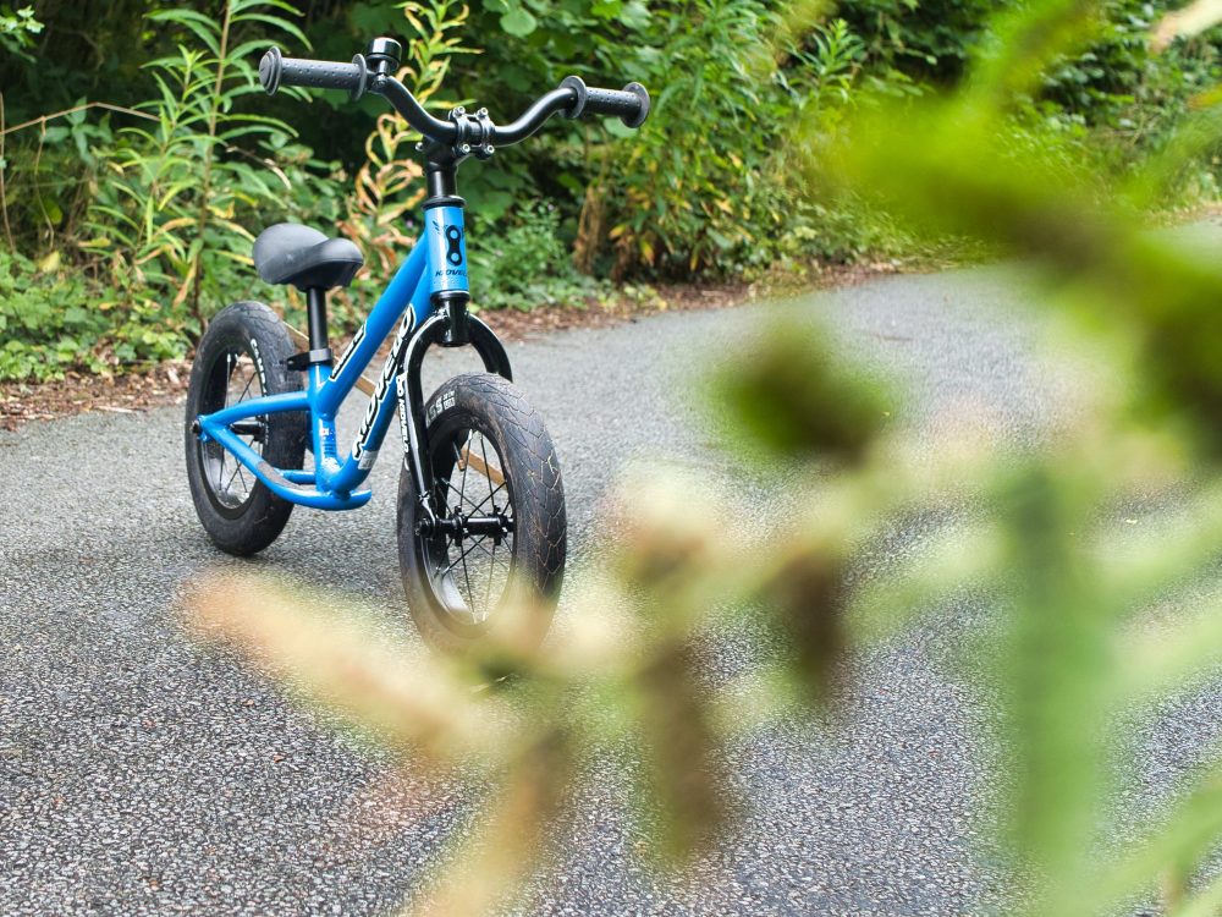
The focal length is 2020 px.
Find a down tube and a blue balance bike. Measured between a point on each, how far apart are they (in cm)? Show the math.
Down tube: at (379, 406), depth ≈ 248.4 cm
Blue balance bike: at (445, 439), depth ≈ 240.5 cm
Gap in the image plane ≈ 9.7 cm
Depth gap = 248.4 - 240.5 = 7.9 cm
Distance = √(gap in the image plane² + depth gap²) = √(9.7² + 7.9²) = 12.5 cm
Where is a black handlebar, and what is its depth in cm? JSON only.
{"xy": [457, 122], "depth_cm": 228.7}
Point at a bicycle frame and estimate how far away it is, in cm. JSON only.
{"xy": [398, 378], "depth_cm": 242.7}
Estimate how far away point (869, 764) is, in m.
2.20
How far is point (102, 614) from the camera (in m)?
2.59
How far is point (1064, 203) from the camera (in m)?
1.06
